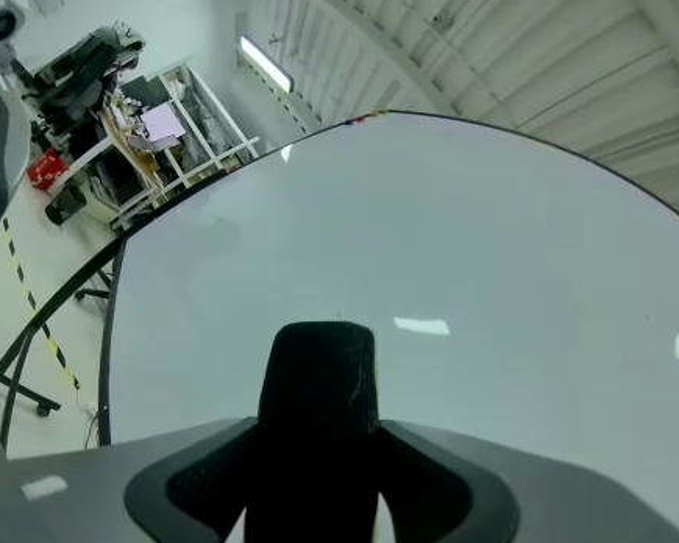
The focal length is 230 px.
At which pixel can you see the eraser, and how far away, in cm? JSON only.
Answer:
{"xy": [316, 440], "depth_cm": 8.5}

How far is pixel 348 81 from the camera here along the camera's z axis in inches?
91.23

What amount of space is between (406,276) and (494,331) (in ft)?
0.304

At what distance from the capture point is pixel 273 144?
3413 mm

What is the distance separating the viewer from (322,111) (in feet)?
9.847

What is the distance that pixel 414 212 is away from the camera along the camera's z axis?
0.303 m

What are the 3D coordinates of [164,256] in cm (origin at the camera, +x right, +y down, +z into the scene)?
(-30.3, -3.3, 35.3)

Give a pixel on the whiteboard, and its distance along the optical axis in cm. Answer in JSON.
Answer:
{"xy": [522, 292], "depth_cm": 19.2}

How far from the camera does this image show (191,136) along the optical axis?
2.859m

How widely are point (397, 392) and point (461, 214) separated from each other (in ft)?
0.776

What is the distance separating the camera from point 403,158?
43.9 cm

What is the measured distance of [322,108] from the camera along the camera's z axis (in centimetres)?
295.8

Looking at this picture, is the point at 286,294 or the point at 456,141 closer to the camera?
the point at 286,294

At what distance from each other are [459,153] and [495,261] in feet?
1.019

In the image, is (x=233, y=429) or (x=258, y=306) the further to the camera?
(x=258, y=306)

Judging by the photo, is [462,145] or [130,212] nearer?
[462,145]

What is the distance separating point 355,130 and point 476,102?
1792 millimetres

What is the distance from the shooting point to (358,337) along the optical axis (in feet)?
0.355

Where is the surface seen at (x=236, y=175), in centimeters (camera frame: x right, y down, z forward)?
(-25.7, -25.0, 55.7)
